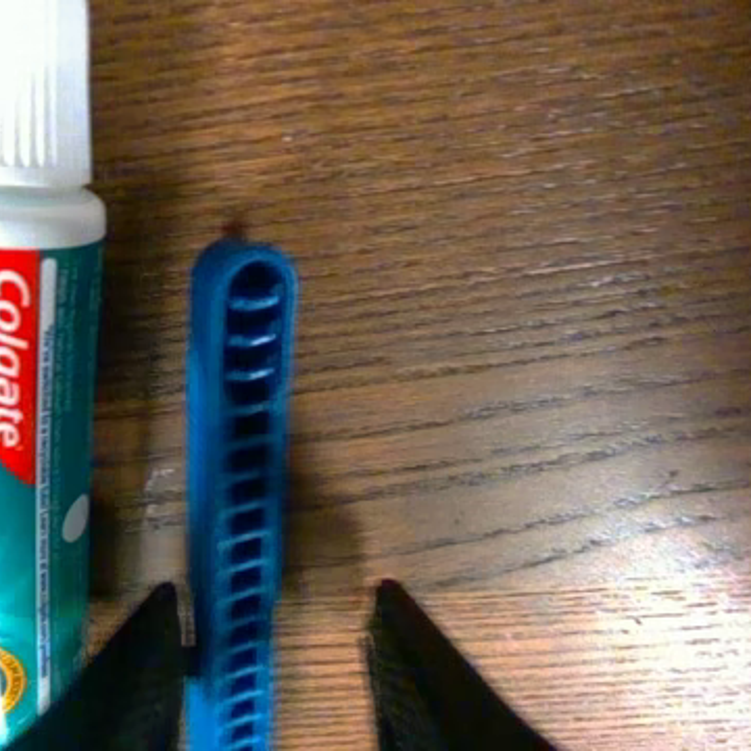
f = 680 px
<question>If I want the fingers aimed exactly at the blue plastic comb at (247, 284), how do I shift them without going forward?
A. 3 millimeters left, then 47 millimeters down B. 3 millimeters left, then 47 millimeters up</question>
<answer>B</answer>
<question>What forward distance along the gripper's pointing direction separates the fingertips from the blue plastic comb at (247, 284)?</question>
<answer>6 millimeters</answer>
